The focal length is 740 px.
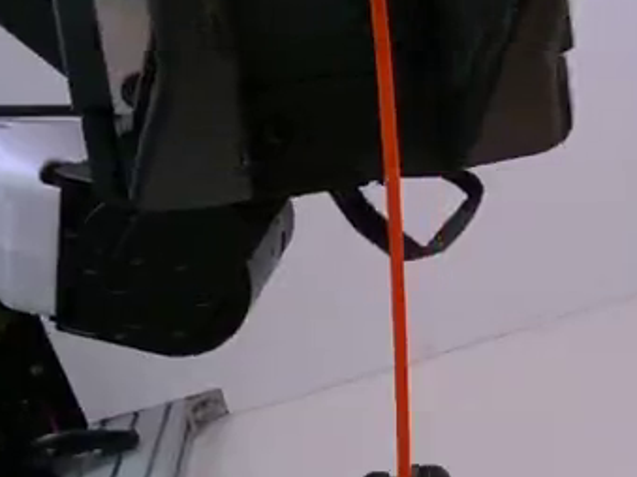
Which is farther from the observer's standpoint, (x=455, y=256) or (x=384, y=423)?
(x=455, y=256)

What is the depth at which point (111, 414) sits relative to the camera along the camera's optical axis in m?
0.881

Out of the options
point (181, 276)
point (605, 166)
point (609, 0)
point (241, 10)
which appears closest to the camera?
point (241, 10)

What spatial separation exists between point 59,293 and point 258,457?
574 mm

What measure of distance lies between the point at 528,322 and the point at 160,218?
0.705m

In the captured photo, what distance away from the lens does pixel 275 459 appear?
77.1 cm

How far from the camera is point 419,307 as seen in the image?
0.852 metres

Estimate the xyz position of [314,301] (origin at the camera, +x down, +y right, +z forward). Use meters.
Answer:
(0.072, -0.002, 0.847)

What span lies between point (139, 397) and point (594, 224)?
56.5 centimetres

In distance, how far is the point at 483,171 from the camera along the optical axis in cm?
80.7

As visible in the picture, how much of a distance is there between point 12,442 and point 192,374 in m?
1.195

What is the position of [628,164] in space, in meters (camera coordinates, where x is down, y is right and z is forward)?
(-0.086, 0.357, 0.815)

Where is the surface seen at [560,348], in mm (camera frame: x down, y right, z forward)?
(125, 274, 809)

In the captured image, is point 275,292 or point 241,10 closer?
point 241,10

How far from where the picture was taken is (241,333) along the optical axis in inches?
33.70

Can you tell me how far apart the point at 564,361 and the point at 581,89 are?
0.301 metres

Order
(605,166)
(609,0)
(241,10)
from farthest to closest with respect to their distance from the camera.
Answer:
(605,166), (609,0), (241,10)

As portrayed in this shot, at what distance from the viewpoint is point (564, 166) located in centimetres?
81.1

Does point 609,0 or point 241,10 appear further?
point 609,0

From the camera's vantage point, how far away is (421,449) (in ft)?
2.339

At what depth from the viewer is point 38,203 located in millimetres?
244

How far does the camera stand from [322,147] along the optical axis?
0.147 m
